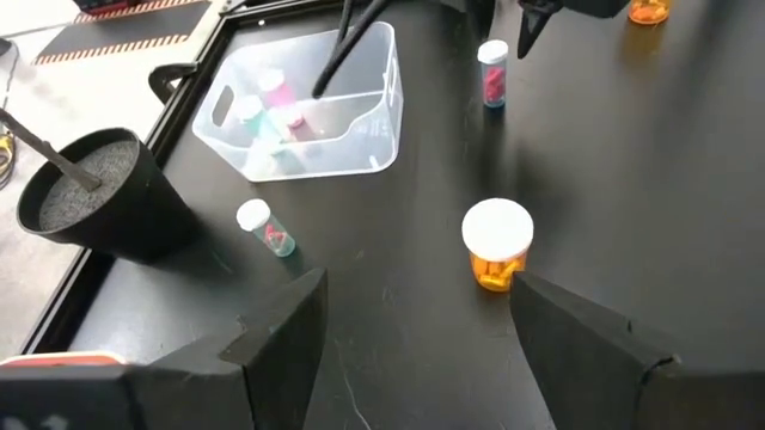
<question>Would a coin placed midway between the small bottle at pixel (256, 220) and the white cap at pixel (497, 225) be on the right of the white cap at pixel (497, 225) in the photo? Format: JSON</question>
<answer>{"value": "no"}</answer>
<question>Does moving the small bottle at pixel (256, 220) rightward, as the camera sees it, eat into the gap between it and the white cap at pixel (497, 225)? Format: JSON</question>
<answer>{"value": "yes"}</answer>
